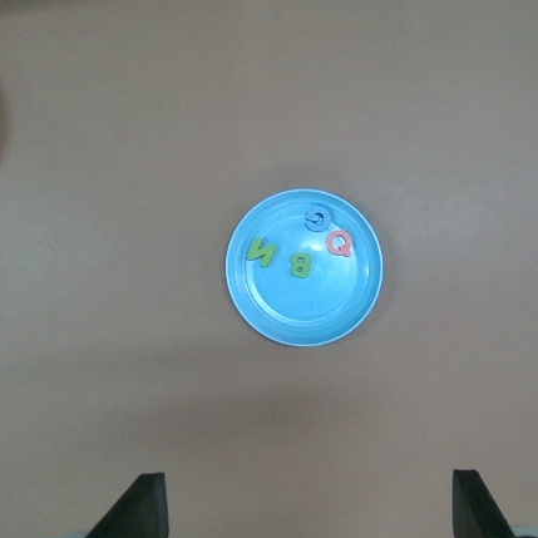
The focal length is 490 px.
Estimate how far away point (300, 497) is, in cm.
65.3
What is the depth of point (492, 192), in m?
0.629
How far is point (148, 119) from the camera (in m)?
0.624
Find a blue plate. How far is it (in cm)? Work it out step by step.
Pixel: (304, 251)
Edges: (226, 267), (383, 267)
Span in the image = 383 - 226 = 157 px
True span ~ 19.8 cm
Distance = focal length * true span / span in the image = 490 * 19.8 / 157 = 61.8 cm
